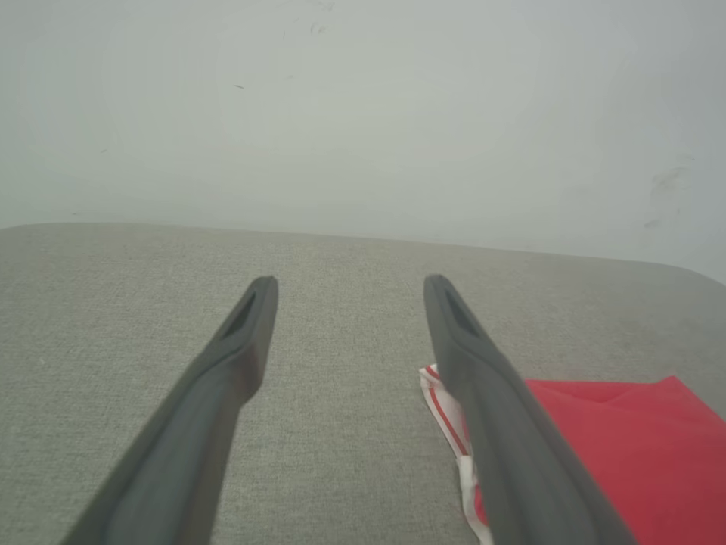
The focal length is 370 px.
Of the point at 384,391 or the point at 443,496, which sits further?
the point at 384,391

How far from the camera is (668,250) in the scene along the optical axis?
821mm

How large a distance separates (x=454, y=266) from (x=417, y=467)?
276 mm

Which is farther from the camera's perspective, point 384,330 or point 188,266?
point 188,266

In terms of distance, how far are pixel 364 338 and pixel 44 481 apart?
21.6 cm

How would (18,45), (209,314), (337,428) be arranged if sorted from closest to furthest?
(337,428) → (209,314) → (18,45)

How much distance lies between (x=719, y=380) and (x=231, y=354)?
0.46 metres

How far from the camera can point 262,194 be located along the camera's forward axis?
2.069 feet

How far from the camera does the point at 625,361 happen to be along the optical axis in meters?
0.34

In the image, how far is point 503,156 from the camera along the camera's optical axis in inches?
25.83

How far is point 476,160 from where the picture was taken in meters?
0.65

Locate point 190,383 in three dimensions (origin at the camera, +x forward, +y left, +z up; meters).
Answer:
(0.072, 0.033, -0.021)

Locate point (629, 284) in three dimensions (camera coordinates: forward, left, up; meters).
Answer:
(0.496, -0.364, -0.016)

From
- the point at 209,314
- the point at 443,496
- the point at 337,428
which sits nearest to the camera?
the point at 443,496

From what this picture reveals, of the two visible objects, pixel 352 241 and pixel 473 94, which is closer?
pixel 352 241

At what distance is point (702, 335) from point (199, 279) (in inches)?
21.57

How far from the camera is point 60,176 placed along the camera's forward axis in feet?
1.88

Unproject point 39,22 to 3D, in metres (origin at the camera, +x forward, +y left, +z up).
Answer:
(0.469, 0.439, 0.339)

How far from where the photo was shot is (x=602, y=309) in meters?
0.41

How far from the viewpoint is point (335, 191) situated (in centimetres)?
64.6

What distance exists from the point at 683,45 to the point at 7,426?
98.1cm

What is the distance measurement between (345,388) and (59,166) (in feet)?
1.98

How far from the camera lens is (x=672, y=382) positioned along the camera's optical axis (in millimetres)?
310
